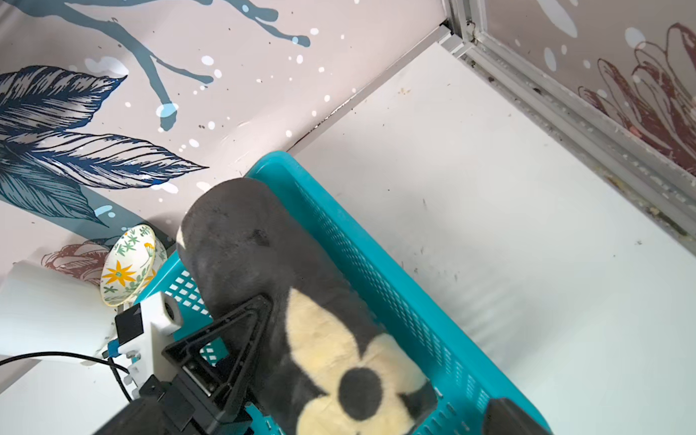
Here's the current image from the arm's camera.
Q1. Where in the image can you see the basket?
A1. [451, 357]

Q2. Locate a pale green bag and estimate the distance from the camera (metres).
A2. I can't answer that: there isn't a pale green bag in the photo.

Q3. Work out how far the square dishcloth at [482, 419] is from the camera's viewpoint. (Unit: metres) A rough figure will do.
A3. No square dishcloth in view, so I can't say.

